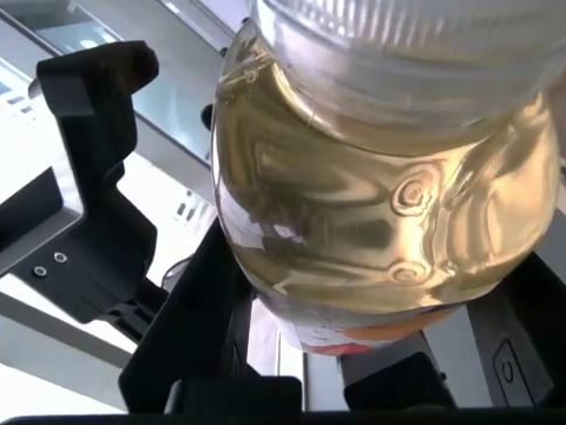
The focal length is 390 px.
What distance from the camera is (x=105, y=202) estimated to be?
0.921ft

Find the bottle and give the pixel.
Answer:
(389, 224)

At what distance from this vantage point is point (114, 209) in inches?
11.29

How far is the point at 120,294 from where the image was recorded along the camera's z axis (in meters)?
0.31

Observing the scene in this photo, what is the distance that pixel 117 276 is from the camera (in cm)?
30.0

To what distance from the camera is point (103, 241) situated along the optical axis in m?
0.28

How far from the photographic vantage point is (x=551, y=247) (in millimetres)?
1343
